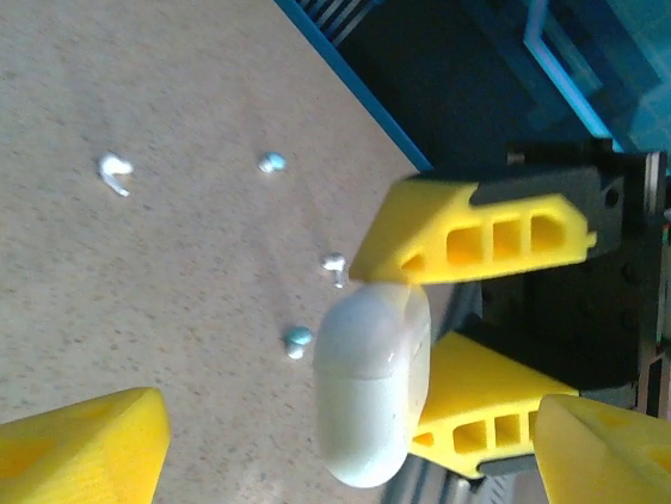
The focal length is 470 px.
By my estimate, the case @ (x=368, y=379) is 9.3cm from the camera.
Measured from the camera, point (x=211, y=226) is 38.3cm away.
The distance between the lens and point (x=408, y=112) is 69.9cm.
Looking at point (x=423, y=254) and point (x=463, y=128), the one further back is point (x=463, y=128).
The picture puts point (x=505, y=87) at a depth of 62.6cm.
The camera's distance to point (x=474, y=80) comes out to 63.7cm.
The camera is separated from point (x=55, y=186) by 31.2cm.
